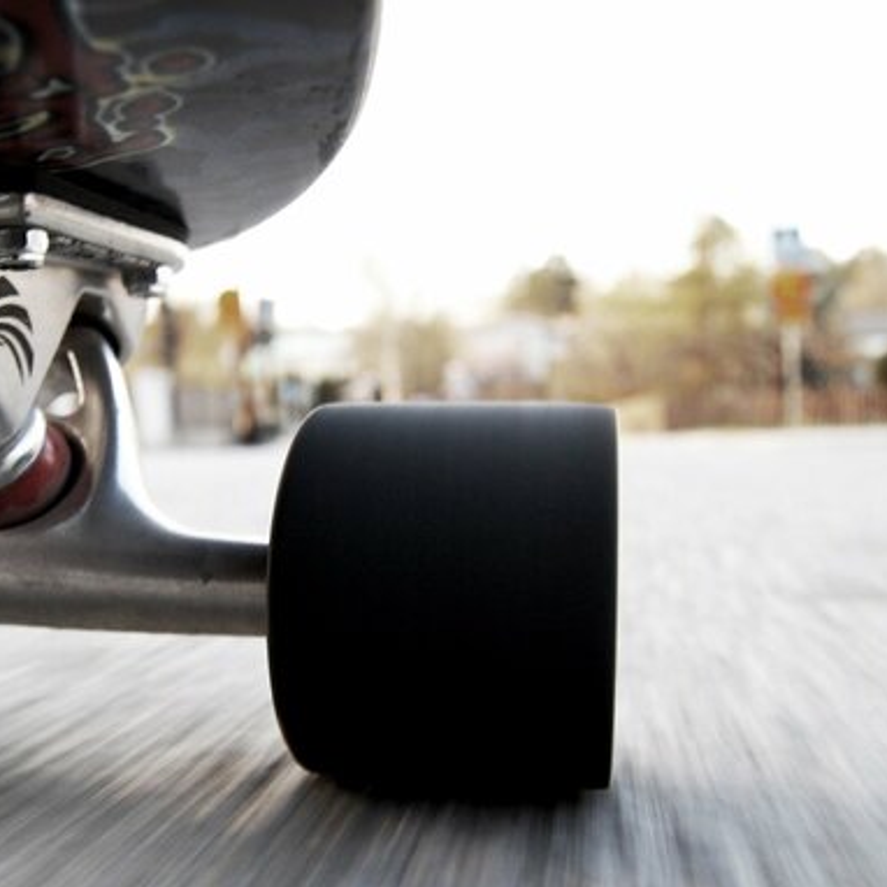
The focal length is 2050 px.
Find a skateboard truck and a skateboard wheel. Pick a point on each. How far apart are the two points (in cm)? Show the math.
Skateboard truck: at (3, 567), depth ≈ 40.2 cm
Skateboard wheel: at (449, 600), depth ≈ 36.0 cm
Offset across the image ≈ 8.5 cm
Depth offset = 40.2 − 36.0 = 4.2 cm
Straight-line distance = √(offset across the image² + depth offset²) = √(8.5² + 4.2²) = 9.5 cm
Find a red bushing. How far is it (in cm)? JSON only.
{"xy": [17, 491], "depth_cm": 41.0}
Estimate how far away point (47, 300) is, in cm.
40.7
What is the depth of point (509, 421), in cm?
36.9
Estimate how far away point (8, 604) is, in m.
0.402
